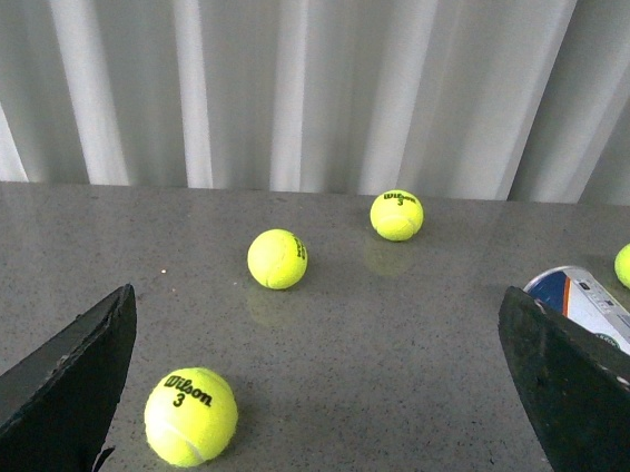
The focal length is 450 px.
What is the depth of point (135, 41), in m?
0.60
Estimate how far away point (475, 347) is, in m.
0.45
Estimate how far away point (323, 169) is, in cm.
69.2
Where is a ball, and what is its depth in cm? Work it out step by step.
Position in the image: (190, 410)
Endpoints: (145, 417), (237, 417)
Apparent size = 237 - 145 = 92 px
True size: about 6.6 cm
Distance from the camera = focal length * true size / apparent size = 450 * 6.6 / 92 = 32.3 cm
